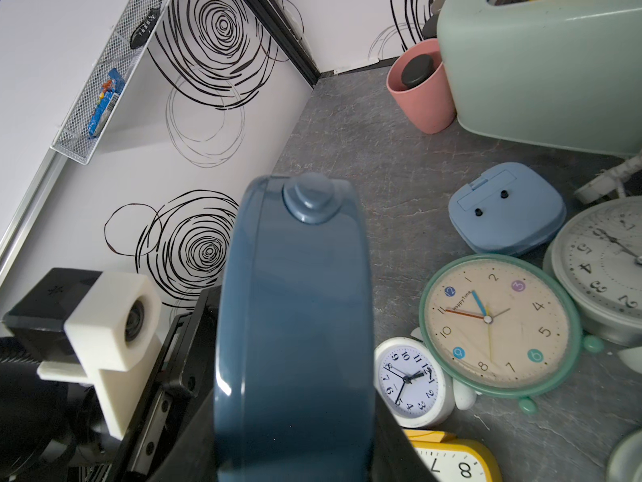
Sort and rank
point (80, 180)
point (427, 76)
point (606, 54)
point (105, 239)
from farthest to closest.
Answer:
point (105, 239) → point (80, 180) → point (427, 76) → point (606, 54)

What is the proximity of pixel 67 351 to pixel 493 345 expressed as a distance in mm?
322

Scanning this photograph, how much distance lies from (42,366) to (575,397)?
394 millimetres

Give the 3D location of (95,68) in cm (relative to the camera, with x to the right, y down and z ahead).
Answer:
(-38.9, -27.7, 41.8)

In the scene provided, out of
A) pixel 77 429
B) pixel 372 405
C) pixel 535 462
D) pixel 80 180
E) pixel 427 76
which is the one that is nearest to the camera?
pixel 372 405

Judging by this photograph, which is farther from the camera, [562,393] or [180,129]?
[180,129]

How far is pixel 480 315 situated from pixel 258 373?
285 millimetres

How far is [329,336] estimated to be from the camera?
0.069 m

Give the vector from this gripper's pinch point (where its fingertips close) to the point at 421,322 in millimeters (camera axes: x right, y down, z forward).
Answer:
(118, 32, 213)

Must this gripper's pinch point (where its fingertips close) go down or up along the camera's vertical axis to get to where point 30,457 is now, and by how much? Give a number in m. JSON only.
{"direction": "down", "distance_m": 0.069}

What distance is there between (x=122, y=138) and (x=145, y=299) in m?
0.563

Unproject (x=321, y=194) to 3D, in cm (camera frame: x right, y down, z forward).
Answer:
(-0.1, -1.2, 7.8)

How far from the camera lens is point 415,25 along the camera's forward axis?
0.530 m

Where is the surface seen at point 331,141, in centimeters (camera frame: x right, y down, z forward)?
(1.8, -20.4, 59.8)

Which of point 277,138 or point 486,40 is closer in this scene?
point 486,40

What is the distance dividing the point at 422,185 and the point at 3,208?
0.727m

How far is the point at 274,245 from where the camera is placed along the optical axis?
73 millimetres

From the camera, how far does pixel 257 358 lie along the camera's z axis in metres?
0.065

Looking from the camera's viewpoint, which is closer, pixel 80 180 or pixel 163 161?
pixel 80 180

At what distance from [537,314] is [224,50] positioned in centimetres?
71.7

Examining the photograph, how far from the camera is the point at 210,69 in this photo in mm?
594

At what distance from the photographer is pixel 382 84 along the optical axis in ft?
1.852

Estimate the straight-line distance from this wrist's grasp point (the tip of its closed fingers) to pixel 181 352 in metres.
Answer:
0.101

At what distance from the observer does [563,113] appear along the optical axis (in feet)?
0.967

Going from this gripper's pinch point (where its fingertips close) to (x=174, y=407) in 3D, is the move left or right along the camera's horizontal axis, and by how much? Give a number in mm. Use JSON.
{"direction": "left", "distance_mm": 76}

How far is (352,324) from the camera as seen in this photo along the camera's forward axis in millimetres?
70

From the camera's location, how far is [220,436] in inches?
2.56
